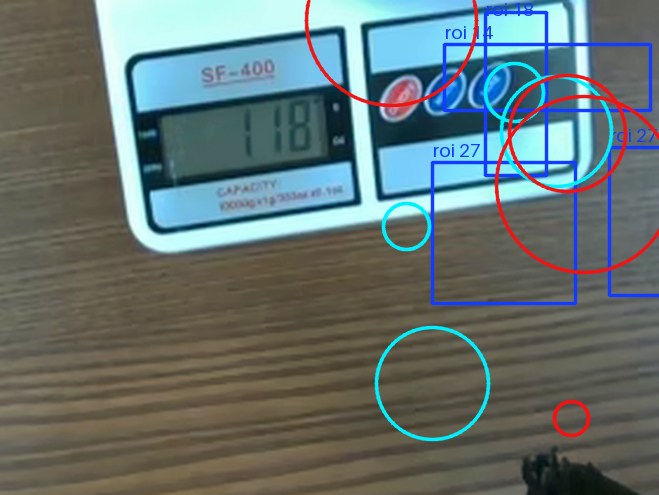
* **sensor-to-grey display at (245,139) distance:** 0.236 metres.
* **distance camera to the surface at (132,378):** 0.252 metres.
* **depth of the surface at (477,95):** 0.251 metres.
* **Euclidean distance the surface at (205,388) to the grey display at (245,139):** 0.086 metres.
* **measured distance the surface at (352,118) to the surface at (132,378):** 0.113 metres.
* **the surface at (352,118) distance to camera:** 0.243 metres.
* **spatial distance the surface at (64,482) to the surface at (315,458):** 0.087 metres.
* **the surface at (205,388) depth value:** 0.259 metres.
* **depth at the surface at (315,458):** 0.270 metres.
